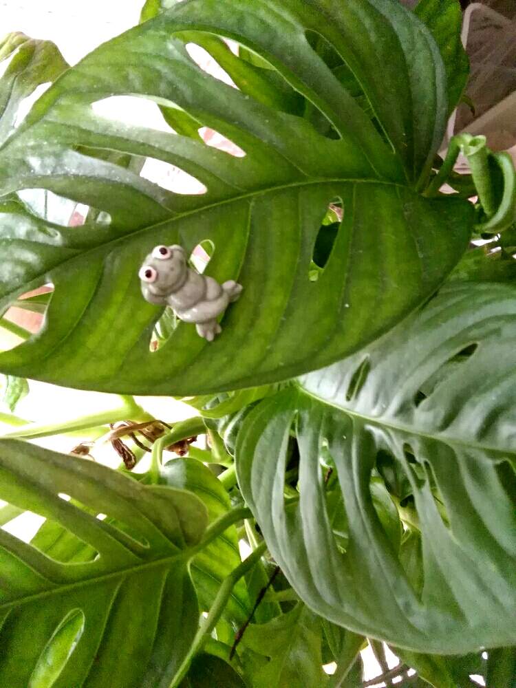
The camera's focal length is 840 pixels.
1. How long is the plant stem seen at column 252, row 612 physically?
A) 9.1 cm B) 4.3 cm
B
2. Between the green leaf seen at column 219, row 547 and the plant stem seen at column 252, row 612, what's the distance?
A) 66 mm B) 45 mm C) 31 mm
C
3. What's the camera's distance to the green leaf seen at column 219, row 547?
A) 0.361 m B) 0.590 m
A
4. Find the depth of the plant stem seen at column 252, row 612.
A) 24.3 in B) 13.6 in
B
